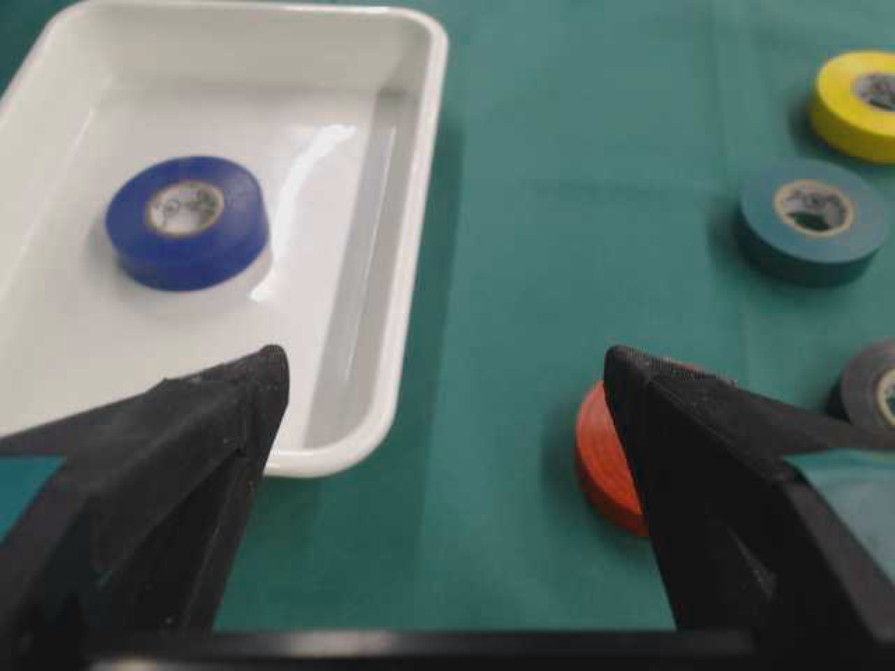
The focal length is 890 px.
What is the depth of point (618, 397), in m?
0.156
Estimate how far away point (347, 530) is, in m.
0.349
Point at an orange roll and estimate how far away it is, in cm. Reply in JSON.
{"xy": [604, 463], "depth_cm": 34.7}
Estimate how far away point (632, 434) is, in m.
0.149
